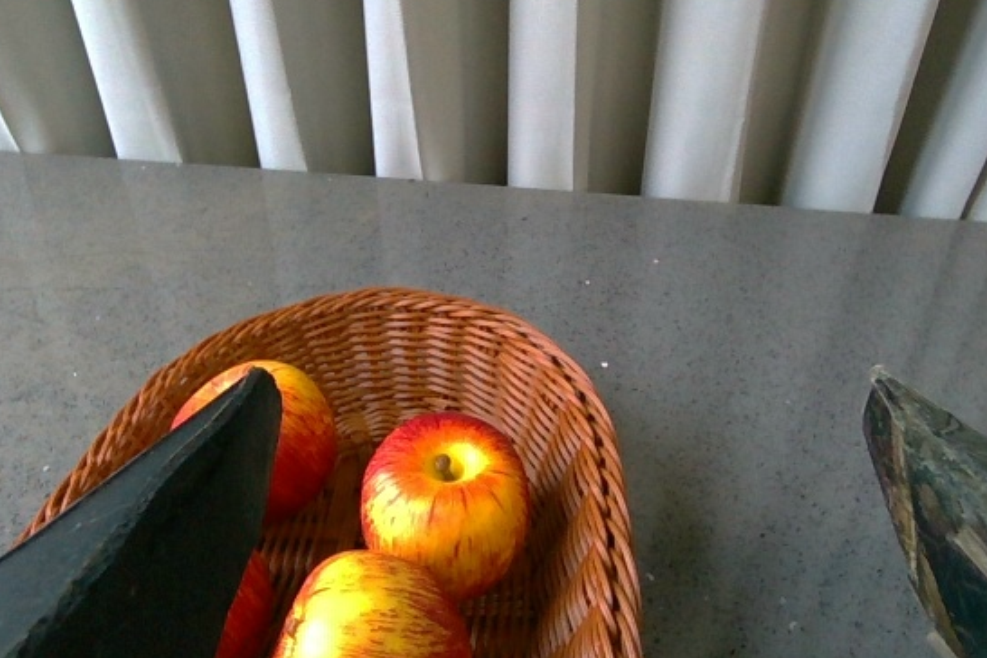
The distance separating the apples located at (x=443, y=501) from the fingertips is 19.5 centimeters.
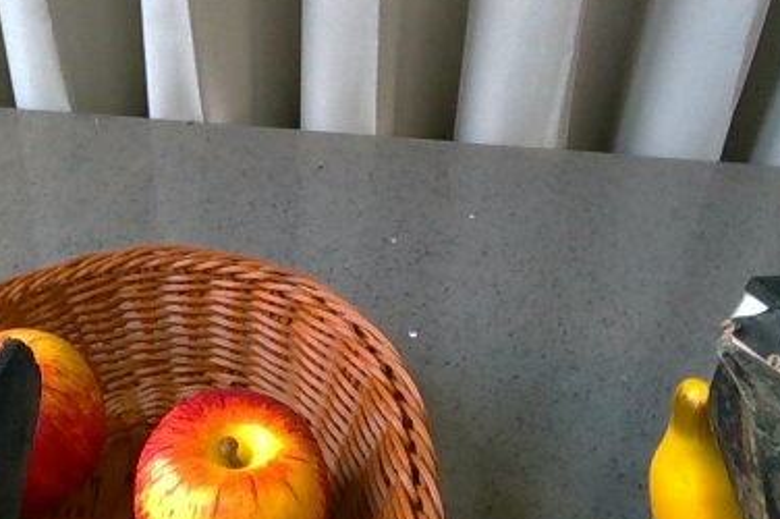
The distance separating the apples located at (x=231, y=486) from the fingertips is 19.5 centimeters.
